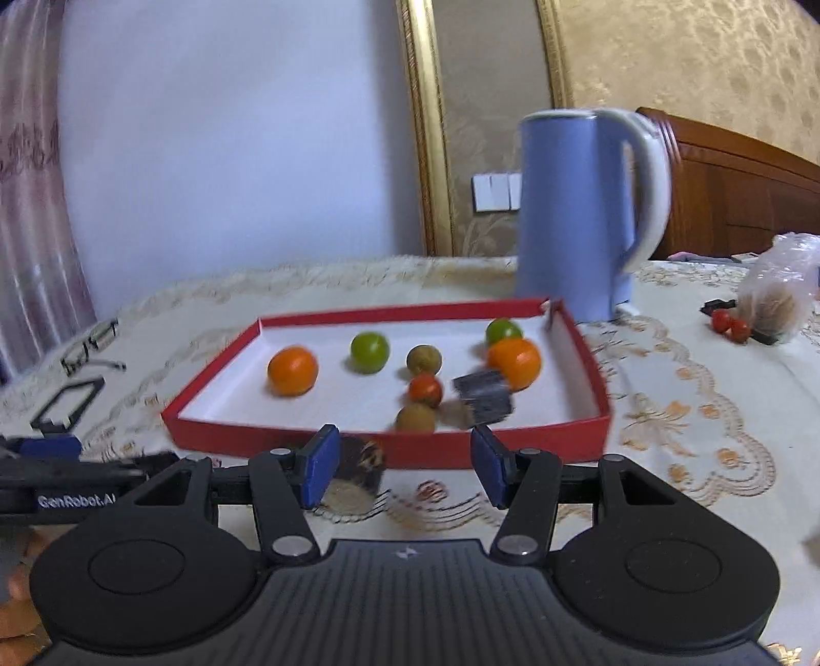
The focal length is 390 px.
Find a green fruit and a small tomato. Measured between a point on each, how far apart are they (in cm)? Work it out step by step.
Green fruit: at (369, 352), depth ~ 32.4 cm
Small tomato: at (426, 390), depth ~ 27.0 cm
Difference in the image plane ~ 5.1 cm
Depth difference = 32.4 - 27.0 = 5.4 cm
Straight-line distance = sqrt(difference in the image plane**2 + depth difference**2) = sqrt(5.1**2 + 5.4**2) = 7.4 cm
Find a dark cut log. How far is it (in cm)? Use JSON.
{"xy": [359, 464], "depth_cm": 19.5}
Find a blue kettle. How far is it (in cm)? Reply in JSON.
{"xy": [574, 215], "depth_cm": 35.0}
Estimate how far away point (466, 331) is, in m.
0.376
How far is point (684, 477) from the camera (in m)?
0.177
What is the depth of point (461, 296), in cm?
49.3
